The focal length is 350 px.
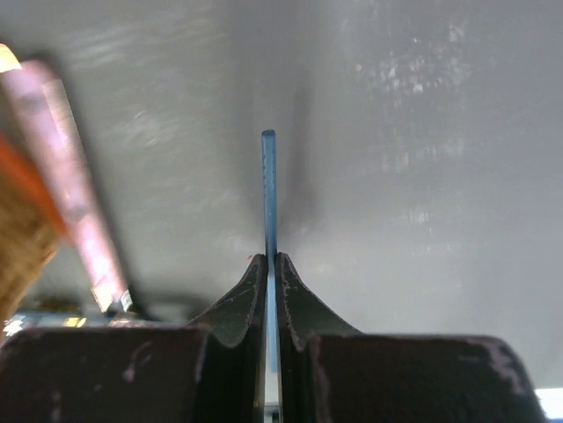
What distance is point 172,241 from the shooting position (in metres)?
0.163

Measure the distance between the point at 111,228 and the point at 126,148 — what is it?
0.159 ft

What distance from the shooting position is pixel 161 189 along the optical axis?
14.2cm

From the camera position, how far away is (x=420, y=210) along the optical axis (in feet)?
0.463

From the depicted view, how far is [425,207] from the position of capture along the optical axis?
140mm

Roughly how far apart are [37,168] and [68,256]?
0.056 m

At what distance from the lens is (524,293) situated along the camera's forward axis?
0.175 m

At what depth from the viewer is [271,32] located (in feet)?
0.324

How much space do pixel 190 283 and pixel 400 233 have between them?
11.0cm

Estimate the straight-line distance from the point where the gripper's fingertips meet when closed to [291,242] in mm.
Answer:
15

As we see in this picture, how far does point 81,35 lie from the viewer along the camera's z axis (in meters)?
0.102

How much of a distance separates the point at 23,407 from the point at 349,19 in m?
0.106

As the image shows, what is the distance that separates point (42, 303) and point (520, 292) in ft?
0.882

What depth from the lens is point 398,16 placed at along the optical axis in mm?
94

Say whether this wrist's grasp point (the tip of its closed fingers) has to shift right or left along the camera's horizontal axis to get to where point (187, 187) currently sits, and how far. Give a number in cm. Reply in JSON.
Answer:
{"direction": "left", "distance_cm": 3.4}

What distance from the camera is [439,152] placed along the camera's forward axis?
12.2 cm

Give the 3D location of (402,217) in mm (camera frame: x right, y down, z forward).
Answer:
(51, 1, 144)

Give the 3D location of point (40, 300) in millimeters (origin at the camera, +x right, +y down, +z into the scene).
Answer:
(-144, 51, 204)

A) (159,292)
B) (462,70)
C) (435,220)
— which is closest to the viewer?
(462,70)

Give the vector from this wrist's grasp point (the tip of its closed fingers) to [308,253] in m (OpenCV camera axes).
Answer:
(0.016, -0.002, 0.014)

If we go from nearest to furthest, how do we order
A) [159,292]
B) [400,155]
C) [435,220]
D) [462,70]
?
1. [462,70]
2. [400,155]
3. [435,220]
4. [159,292]

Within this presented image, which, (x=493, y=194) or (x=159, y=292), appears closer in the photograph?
(x=493, y=194)

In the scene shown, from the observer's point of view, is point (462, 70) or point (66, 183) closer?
point (462, 70)

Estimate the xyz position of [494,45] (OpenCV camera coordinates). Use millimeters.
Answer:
(61, -48, 98)

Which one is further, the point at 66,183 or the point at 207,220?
the point at 207,220

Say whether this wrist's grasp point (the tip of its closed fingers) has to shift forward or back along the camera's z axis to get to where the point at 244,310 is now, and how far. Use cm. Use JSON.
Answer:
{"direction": "back", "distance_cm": 6.3}

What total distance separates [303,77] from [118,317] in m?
0.170
